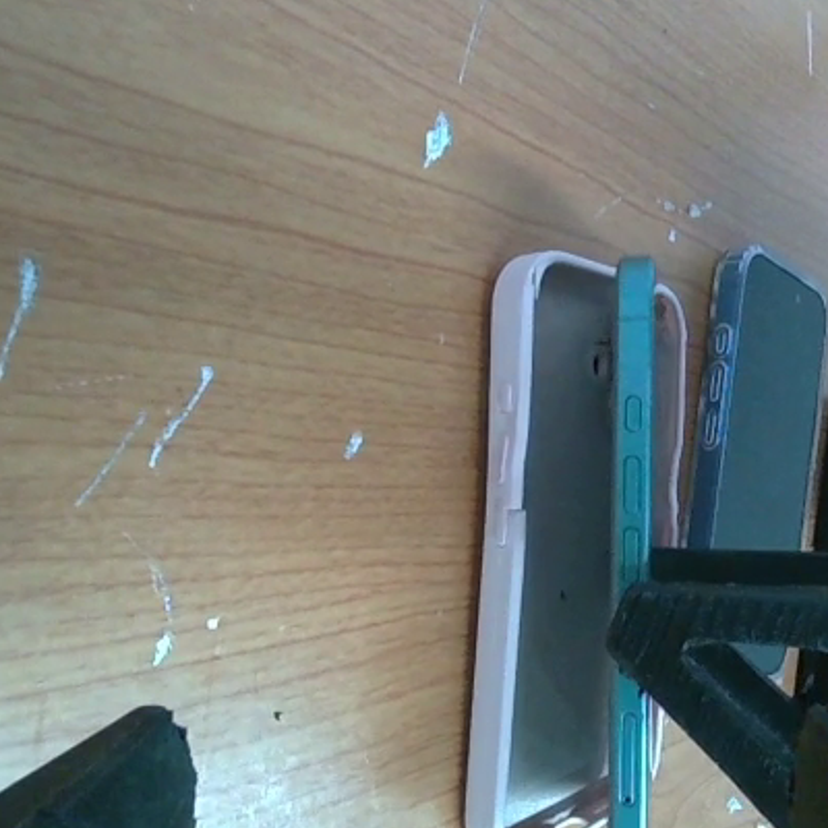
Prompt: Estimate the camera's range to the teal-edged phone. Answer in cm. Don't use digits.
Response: Eighteen centimetres

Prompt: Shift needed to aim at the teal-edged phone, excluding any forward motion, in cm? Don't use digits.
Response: Right three centimetres, then up three centimetres

